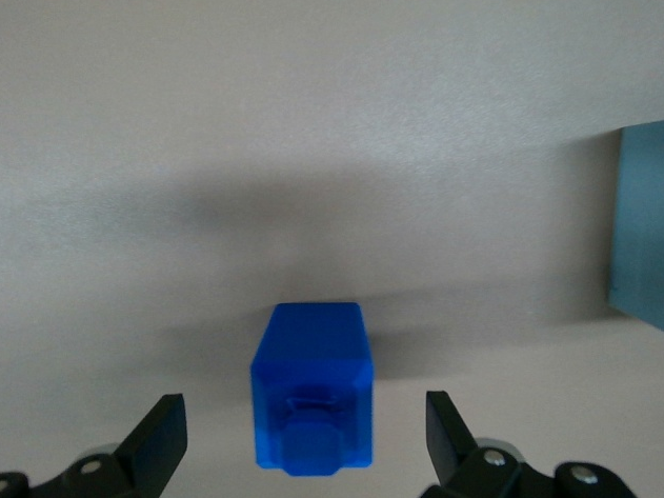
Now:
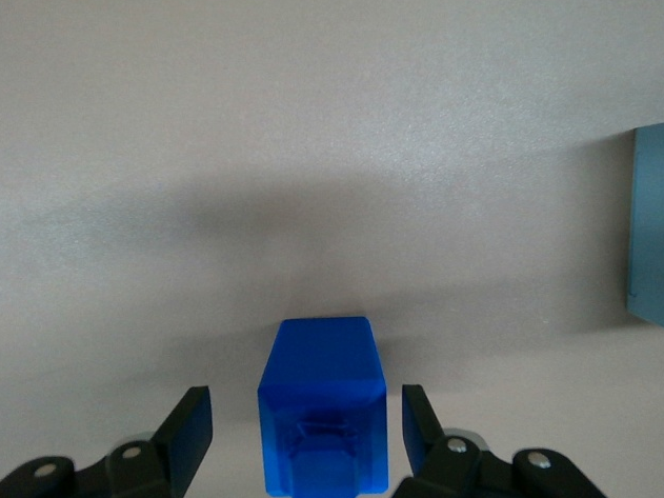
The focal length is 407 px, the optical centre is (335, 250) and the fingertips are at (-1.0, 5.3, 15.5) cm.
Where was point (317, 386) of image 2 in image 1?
[308, 364]
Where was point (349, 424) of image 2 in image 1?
[337, 400]
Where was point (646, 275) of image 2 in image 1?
[627, 270]
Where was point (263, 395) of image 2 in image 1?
[256, 371]
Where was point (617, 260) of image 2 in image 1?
[600, 255]
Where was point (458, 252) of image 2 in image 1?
[448, 242]
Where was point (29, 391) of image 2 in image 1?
[30, 366]
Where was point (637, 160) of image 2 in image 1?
[622, 159]
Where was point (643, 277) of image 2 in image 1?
[624, 272]
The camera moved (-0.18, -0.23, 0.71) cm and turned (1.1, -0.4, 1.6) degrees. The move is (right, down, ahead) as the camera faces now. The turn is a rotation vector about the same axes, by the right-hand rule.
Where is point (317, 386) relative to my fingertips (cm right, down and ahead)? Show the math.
Same point in image 1: (308, 364)
Lens distortion: small
Without the rotation = (308, 364) rotated by (-1.1, 0.4, -1.6) degrees = (314, 373)
Disparity in y = 373 − 386 = -13 px
Pixels from centre = 373 − 250 = 123 px
Depth = (focal length × move down − pixels from centre × move ahead) / disparity = (407 × (-0.23) − 123 × 0.71) / (-13) = (-93.61 − 87.33) / (-13) = -180.94 / (-13) = 13.9 cm
Right of the camera = (x − centre x) × depth / focal length = (317 − 335) × 13.9 / 407 = -0.6 cm
Down from the camera = (y − centre y) × depth / focal length = (386 − 250) × 13.9 / 407 = 4.6 cm
Offset = (right, down, depth) − fingertips = (-0.6, 4.6, 13.9) − (-1.0, 5.3, 15.5) = (0.4, -0.7, -1.6) cm
Would closing now pinch that exact spot? yes
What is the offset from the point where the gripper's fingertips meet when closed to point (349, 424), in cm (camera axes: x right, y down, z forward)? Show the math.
Same point in image 1: (337, 400)
Lens distortion: small
Without the rotation = (337, 400) rotated by (-1.1, 0.4, -1.6) degrees = (344, 409)
Disparity in y = 409 − 424 = -15 px
Pixels from centre = 409 − 250 = 159 px
Depth = (focal length × move down − pixels from centre × move ahead) / disparity = (407 × (-0.23) − 159 × 0.71) / (-15) = (-93.61 − 112.89) / (-15) = -206.5 / (-15) = 13.8 cm
Right of the camera = (x − centre x) × depth / focal length = (349 − 335) × 13.8 / 407 = 0.5 cm
Down from the camera = (y − centre y) × depth / focal length = (424 − 250) × 13.8 / 407 = 5.9 cm
Offset = (right, down, depth) − fingertips = (0.5, 5.9, 13.8) − (-1.0, 5.3, 15.5) = (1.5, 0.6, -1.7) cm
Would closing now pinch that exact spot? yes
